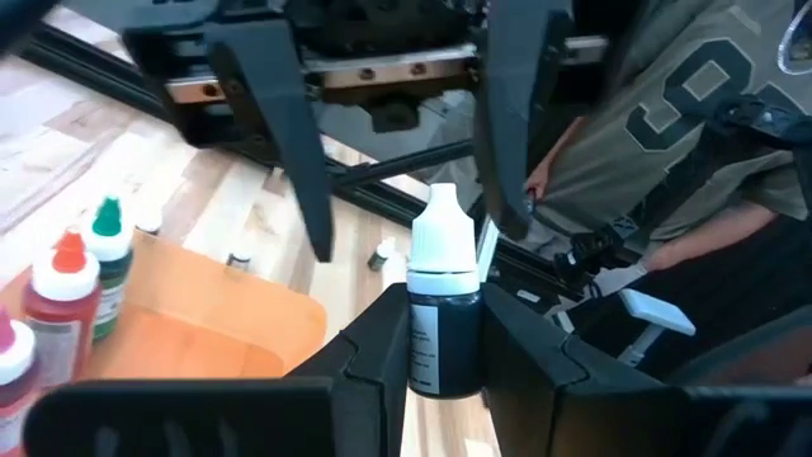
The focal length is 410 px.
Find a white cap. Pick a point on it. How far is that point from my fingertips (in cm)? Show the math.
Where the fingertips would meet: pixel (447, 304), depth ≈ 11.0 cm
White cap: pixel (444, 243), depth ≈ 9.4 cm
Ahead = object depth - fingertip depth = 9.4 - 11.0 = -1.6 cm
Right of the fingertips ≈ -0.2 cm
Down from the fingertips ≈ -1.7 cm
Distance = √(ahead² + right² + down²) = √((-1.6)² + (-0.2)² + (-1.7)²) = 2.3 cm
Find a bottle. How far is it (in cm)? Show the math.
Pixel: (440, 274)
Opposite edges: (443, 183), (446, 397)
Apparent size = √((446 - 443)² + (397 - 183)²) = 214 px
Actual size ≈ 5.0 cm
Distance from the camera = focal length · actual size / apparent size = 410 · 5.0 / 214 = 9.6 cm
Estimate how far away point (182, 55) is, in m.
0.16
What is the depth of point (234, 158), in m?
0.55
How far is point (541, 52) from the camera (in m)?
0.14
